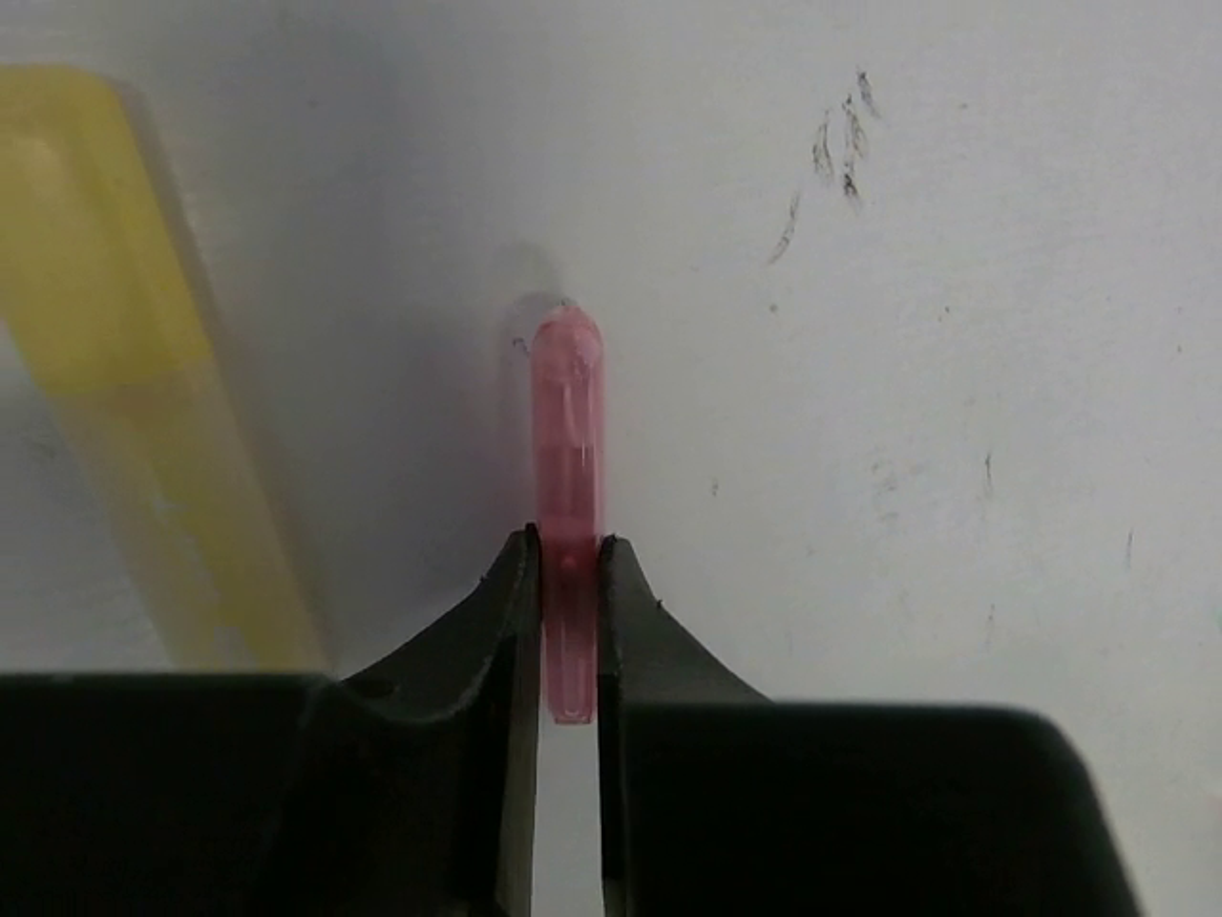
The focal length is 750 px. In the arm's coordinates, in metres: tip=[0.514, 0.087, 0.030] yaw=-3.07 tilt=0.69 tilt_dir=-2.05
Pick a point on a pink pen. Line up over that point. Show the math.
Pink pen: at (566, 447)
Spot straight below the gripper: (578, 552)
Gap right in the image ≈ -0.001 m
Gap up in the image ≈ 0.021 m
Image right, in the arm's axes = (cos(yaw), sin(yaw)) = (cos(-3.07), sin(-3.07)) = (-0.997, -0.072)
Image up, in the arm's axes = (-sin(yaw), cos(yaw)) = (0.072, -0.997)
Move = gap right * image right + gap up * image up = -0.001 * (-0.997, -0.072) + 0.021 * (0.072, -0.997) = (0.003, -0.021) m
Goal = tip + move = (0.514, 0.087) + (0.003, -0.021) = (0.517, 0.066) m
Distance to move = sqrt(0.003^2 + (-0.021)^2) = 0.021 m
Lined up before moving (within 0.02 m)? 0.021 >= 0.02, so no
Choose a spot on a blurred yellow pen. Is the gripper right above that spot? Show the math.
Blurred yellow pen: at (136, 383)
Spot straight below the gripper: (578, 552)
Gap right in the image ≈ -0.071 m
Gap up in the image ≈ 0.040 m
Image right, in the arm's axes = (cos(yaw), sin(yaw)) = (cos(-3.07), sin(-3.07)) = (-0.997, -0.072)
Image up, in the arm's axes = (-sin(yaw), cos(yaw)) = (0.072, -0.997)
Move = gap right * image right + gap up * image up = -0.071 * (-0.997, -0.072) + 0.040 * (0.072, -0.997) = (0.074, -0.035) m
Goal = tip + move = (0.514, 0.087) + (0.074, -0.035) = (0.588, 0.052) m
Distance to move = sqrt(0.074^2 + (-0.035)^2) = 0.082 m
Lined up (within 0.02 m)? 0.082 >= 0.02, so no
